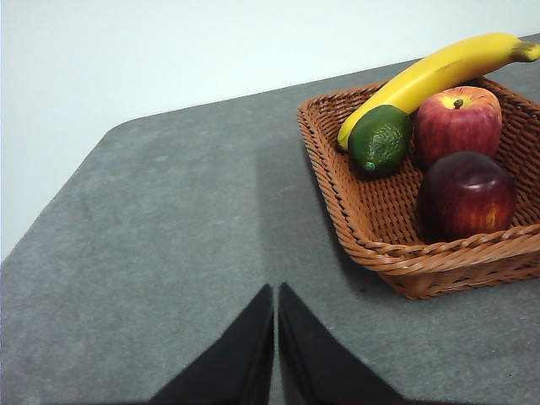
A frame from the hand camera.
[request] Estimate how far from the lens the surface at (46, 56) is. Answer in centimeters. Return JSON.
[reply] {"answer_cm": 63.8}
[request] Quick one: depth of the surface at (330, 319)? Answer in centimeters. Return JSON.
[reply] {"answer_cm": 25.6}
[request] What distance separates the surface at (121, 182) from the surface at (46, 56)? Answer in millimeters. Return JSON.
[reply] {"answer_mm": 322}
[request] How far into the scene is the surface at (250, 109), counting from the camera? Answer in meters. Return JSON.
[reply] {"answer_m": 0.639}
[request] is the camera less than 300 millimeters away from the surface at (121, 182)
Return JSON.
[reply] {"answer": false}
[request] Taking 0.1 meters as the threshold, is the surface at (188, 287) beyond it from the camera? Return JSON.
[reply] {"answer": true}
